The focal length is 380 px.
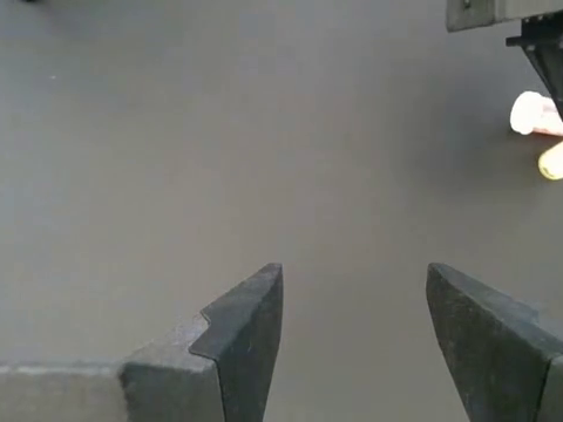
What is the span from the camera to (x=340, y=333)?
240 millimetres

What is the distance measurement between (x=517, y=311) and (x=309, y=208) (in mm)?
191

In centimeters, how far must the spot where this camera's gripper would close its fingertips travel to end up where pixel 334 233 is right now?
14.5

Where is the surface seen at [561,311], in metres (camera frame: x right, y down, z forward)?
(0.187, 0.067, 0.234)

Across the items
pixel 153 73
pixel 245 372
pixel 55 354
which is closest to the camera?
pixel 245 372

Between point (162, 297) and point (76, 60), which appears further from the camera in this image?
point (76, 60)

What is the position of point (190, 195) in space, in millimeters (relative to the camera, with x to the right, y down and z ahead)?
(-60, -11, 262)

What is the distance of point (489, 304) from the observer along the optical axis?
0.238 ft

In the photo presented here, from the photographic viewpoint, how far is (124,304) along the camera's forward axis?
25.0cm

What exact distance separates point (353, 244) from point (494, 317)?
0.600ft

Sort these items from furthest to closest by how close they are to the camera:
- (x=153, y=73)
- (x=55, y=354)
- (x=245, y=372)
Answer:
(x=153, y=73)
(x=55, y=354)
(x=245, y=372)

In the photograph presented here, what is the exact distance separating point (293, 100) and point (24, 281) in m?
0.213

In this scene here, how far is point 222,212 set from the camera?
259mm

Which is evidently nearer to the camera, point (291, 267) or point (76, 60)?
point (291, 267)

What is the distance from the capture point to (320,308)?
243 mm

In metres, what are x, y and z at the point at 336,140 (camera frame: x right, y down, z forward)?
(0.039, -0.050, 0.264)

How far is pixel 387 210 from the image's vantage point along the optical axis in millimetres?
253

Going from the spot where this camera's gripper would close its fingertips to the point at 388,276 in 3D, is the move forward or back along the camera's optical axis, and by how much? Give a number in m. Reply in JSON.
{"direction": "forward", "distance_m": 0.137}

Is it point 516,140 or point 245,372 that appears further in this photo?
point 516,140

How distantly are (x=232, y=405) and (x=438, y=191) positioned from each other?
0.745ft

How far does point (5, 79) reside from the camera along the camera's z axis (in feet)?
0.935

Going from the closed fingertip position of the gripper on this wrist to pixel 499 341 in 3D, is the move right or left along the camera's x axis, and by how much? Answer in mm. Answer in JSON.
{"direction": "right", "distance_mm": 19}

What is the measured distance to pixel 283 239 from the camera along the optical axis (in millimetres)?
253

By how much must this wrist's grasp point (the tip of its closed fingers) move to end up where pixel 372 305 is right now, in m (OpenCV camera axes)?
(0.039, 0.041, 0.134)

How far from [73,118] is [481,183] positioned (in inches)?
11.33

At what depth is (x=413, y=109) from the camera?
26.6cm

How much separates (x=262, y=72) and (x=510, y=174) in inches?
7.56
